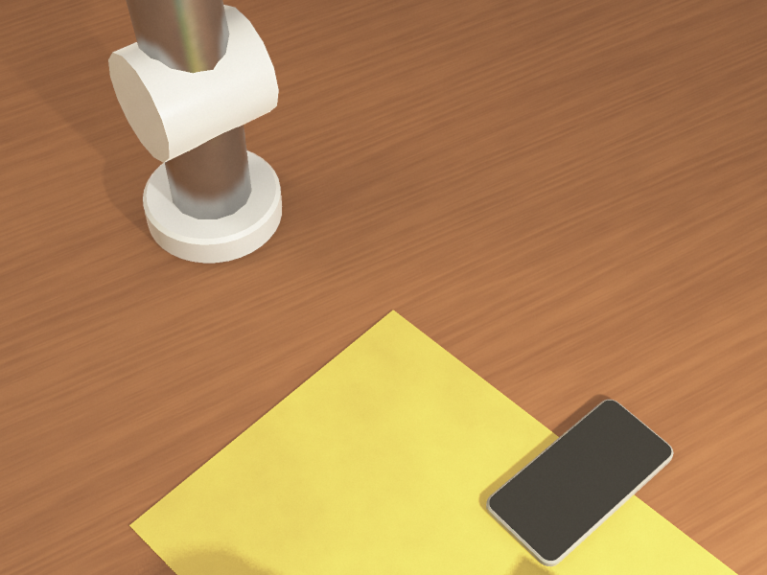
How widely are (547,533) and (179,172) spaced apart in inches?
18.18

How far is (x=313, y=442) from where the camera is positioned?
95.4 centimetres

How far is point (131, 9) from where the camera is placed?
0.906 metres

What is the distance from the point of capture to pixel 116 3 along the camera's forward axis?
52.53 inches

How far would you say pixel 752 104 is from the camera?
4.034 ft

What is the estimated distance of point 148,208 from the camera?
1078 millimetres

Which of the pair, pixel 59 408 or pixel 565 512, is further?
pixel 59 408

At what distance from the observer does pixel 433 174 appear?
3.799 ft

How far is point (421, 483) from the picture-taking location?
0.930 m

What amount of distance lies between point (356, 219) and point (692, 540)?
1.465 ft

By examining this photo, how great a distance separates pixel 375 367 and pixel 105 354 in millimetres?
246

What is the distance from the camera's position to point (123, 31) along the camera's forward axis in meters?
1.302

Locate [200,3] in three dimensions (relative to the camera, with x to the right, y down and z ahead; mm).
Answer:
(-148, -230, 899)

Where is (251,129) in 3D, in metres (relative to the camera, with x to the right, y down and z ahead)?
(-0.142, -0.170, 1.198)

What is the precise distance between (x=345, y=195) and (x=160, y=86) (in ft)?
0.889

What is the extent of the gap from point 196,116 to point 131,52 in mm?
75

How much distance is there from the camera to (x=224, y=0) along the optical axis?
4.395 feet

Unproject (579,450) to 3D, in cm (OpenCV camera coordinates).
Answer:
(16.6, 13.9, 94.1)

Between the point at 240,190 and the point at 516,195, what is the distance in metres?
0.285

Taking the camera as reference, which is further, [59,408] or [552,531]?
[59,408]
